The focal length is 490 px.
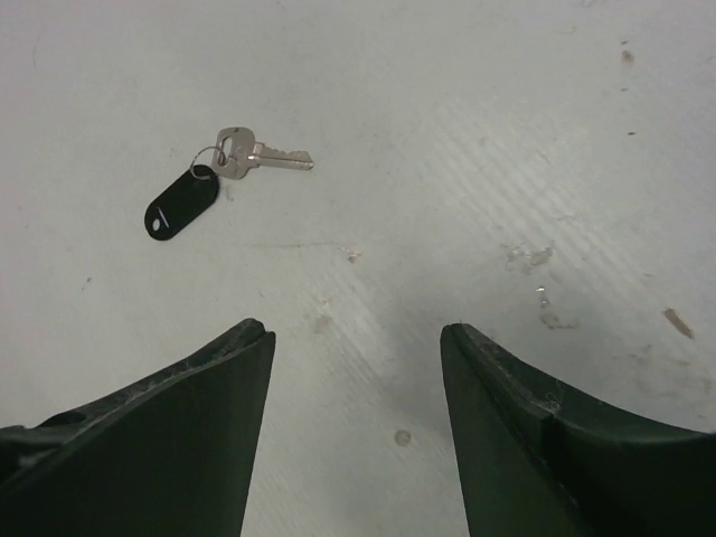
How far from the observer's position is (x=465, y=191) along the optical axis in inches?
7.55

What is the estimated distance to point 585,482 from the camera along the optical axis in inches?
2.15

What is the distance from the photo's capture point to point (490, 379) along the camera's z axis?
0.093m

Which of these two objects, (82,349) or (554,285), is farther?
(82,349)

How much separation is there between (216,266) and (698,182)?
0.199 m

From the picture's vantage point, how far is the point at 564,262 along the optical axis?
0.583ft

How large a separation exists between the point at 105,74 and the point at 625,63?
0.254 metres

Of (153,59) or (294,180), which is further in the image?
(153,59)

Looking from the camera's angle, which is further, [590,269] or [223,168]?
[223,168]

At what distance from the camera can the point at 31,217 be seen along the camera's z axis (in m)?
0.281

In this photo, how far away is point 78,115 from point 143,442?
26.6 cm

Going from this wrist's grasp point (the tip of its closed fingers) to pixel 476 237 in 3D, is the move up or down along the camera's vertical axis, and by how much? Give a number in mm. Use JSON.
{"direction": "up", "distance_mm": 30}

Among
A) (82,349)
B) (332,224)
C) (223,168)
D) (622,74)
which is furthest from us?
(82,349)

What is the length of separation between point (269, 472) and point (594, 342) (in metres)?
0.148

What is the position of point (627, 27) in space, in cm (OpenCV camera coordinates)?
(9.8, -8.8, 17.3)

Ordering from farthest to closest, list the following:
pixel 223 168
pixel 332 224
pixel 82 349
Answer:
pixel 82 349 → pixel 223 168 → pixel 332 224

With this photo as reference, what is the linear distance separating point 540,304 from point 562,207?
0.121 ft

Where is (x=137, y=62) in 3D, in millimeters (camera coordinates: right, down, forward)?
(-117, -109, 257)

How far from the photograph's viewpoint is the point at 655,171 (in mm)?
168

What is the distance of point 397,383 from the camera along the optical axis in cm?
19.8

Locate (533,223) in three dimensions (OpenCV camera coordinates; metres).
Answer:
(0.066, -0.017, 0.182)

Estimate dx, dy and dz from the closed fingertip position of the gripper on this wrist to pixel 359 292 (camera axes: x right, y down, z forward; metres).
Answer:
(0.002, -0.008, 0.057)

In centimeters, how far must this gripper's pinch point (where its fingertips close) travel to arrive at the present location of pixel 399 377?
5.8

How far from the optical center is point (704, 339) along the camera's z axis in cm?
16.1

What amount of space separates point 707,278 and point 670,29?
0.088 metres

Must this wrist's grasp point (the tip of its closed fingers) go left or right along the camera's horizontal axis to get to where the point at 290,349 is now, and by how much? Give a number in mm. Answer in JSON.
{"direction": "left", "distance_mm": 29}

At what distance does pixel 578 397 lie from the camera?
84mm
